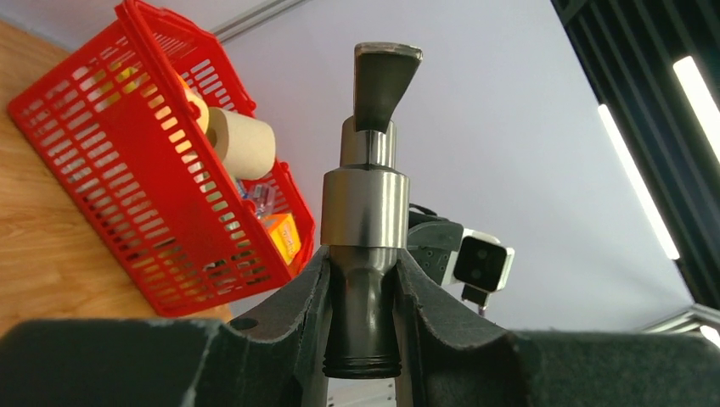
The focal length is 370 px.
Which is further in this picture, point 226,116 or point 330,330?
point 226,116

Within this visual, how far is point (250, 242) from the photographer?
53.2 centimetres

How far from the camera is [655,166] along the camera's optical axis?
248.9 cm

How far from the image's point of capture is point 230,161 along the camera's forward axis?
61.4 centimetres

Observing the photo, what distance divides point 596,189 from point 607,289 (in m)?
0.227

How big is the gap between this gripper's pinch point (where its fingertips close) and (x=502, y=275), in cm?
20.1

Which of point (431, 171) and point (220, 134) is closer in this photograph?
point (220, 134)

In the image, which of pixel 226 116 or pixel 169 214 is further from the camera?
pixel 226 116

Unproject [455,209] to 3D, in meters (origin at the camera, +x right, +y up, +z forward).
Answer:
(0.202, -0.006, 0.835)

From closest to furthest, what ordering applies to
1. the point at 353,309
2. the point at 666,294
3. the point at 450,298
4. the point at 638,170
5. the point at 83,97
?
the point at 450,298, the point at 353,309, the point at 83,97, the point at 666,294, the point at 638,170

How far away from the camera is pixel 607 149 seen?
0.810 metres

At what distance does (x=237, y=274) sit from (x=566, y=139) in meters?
0.739

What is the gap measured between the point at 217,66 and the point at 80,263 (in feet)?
1.434

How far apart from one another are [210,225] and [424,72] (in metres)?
0.577

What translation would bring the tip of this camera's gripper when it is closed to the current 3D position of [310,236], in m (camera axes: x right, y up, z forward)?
(-0.114, -0.042, 0.606)

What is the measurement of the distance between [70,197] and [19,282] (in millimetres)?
157

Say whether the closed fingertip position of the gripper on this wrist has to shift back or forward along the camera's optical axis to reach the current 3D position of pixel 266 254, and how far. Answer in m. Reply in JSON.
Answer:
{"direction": "forward", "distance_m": 0.389}

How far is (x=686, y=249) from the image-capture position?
8.254 feet

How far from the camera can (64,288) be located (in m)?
0.462

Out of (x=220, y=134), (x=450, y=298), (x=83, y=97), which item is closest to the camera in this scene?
(x=450, y=298)

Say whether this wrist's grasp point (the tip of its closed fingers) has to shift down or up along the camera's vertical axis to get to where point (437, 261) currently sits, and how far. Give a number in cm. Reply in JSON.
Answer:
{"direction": "down", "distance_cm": 2.8}

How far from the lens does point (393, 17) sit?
837mm

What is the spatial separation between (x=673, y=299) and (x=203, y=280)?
971 mm

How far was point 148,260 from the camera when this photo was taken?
22.09 inches

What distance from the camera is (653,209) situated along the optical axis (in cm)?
265.9

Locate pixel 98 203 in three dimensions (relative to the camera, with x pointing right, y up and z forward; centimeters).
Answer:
(-38.9, 0.6, 52.7)

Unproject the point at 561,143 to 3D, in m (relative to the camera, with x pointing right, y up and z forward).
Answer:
(0.437, 0.142, 0.817)
